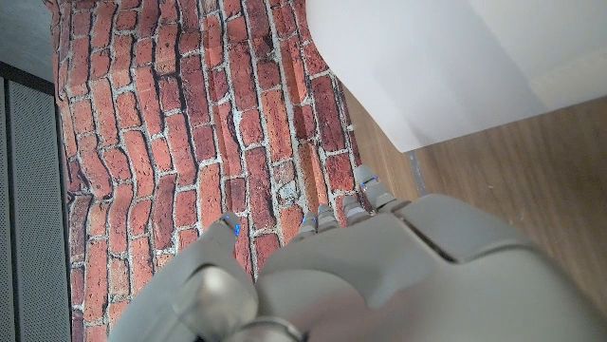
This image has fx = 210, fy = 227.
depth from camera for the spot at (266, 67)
57.2 cm
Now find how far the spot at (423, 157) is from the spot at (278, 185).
35.2 cm
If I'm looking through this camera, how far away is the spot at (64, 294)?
109.0 cm
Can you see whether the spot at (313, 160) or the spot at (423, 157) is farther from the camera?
the spot at (313, 160)
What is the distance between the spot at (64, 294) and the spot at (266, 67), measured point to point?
149.0 cm
